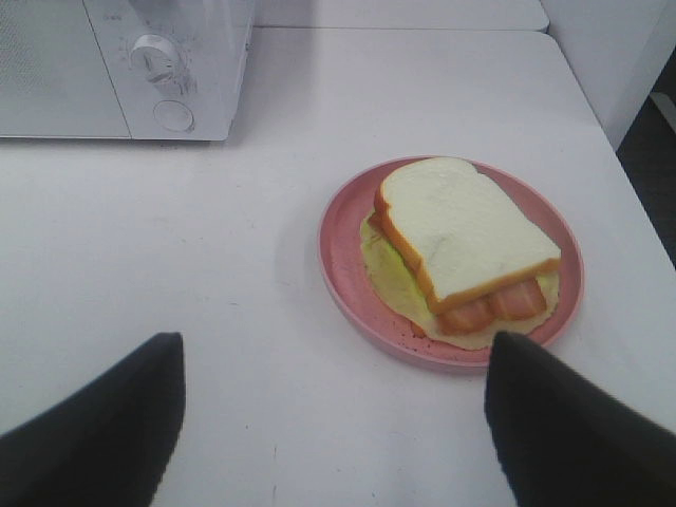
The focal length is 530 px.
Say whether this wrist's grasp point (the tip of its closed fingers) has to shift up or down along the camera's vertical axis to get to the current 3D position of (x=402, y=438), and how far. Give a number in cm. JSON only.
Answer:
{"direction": "down", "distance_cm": 10.2}

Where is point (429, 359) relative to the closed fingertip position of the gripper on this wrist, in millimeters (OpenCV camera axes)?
(61, 54, 235)

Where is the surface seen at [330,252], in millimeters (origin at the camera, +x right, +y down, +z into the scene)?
(-6, 16, 431)

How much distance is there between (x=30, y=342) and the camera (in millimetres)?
389

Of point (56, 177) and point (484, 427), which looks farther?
point (56, 177)

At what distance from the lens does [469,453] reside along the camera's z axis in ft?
1.106

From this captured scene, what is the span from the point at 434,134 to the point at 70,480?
515 millimetres

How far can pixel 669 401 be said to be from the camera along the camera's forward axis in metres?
0.362

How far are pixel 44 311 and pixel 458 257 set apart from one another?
31.4 centimetres

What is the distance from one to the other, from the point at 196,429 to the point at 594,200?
391 mm

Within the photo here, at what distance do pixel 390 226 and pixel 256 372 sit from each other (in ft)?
0.478

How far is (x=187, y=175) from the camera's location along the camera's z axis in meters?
0.504

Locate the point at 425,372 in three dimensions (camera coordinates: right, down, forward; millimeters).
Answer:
(61, 98, 373)

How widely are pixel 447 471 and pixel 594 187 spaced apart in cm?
30.9

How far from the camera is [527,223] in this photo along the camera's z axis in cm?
40.6

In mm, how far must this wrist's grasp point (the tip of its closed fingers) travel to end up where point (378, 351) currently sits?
270

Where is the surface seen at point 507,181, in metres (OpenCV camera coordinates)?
(0.149, -0.046, 0.467)

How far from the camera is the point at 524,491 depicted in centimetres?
10.3

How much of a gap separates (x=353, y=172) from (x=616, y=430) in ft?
1.440

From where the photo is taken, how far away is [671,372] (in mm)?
377

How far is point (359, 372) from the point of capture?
37.3 cm

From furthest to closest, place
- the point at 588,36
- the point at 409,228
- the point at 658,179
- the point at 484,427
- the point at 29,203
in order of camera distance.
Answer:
the point at 658,179, the point at 588,36, the point at 29,203, the point at 409,228, the point at 484,427

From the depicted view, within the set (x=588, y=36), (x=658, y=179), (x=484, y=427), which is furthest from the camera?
(x=658, y=179)

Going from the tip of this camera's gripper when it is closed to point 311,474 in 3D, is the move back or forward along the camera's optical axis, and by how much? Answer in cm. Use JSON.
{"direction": "forward", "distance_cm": 20.8}

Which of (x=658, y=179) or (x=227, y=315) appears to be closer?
(x=227, y=315)

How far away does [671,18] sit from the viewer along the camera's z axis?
47.5 centimetres

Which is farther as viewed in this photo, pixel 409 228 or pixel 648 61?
pixel 648 61
